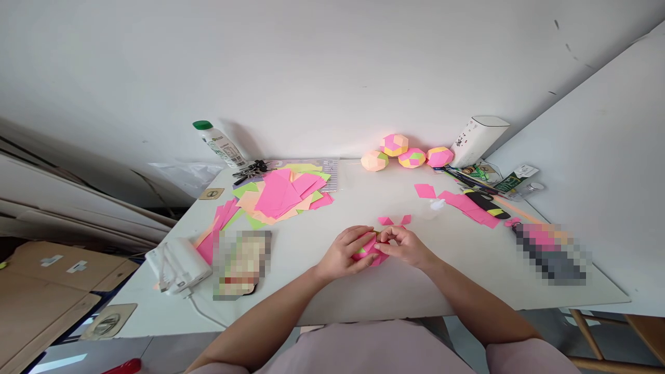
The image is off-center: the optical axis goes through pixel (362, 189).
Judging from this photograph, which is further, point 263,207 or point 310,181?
point 310,181

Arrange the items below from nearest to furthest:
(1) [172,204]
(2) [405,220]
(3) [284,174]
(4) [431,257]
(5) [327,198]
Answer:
(4) [431,257] < (2) [405,220] < (5) [327,198] < (3) [284,174] < (1) [172,204]

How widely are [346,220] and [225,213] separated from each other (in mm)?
341

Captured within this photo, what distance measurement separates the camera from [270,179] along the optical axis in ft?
1.81

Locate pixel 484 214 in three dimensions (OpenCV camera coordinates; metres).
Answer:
(0.346, 0.093, 0.469)

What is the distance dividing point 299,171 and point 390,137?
34.4cm

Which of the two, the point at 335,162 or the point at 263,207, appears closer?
the point at 263,207

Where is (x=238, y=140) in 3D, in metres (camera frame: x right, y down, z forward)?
(-0.420, -0.221, 0.568)

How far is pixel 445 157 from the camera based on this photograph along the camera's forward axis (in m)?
0.57

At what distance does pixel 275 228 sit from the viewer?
431 millimetres

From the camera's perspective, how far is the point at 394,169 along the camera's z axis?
0.61 m

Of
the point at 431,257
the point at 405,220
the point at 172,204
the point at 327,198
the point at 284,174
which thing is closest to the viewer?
the point at 431,257

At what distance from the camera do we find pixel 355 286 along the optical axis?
0.32 meters

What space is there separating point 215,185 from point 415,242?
647 mm

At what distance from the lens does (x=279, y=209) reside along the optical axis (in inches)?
18.45

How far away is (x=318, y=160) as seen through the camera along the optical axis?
64.2cm

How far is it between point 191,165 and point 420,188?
2.606 feet

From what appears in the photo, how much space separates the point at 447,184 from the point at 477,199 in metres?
0.10

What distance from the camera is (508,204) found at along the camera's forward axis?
503 millimetres

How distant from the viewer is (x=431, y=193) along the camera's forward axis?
526mm

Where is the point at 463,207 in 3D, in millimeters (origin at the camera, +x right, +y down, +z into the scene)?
(298, 73, 486)

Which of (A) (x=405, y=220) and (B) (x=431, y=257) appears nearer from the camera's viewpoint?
(B) (x=431, y=257)

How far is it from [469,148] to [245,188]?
2.415 feet
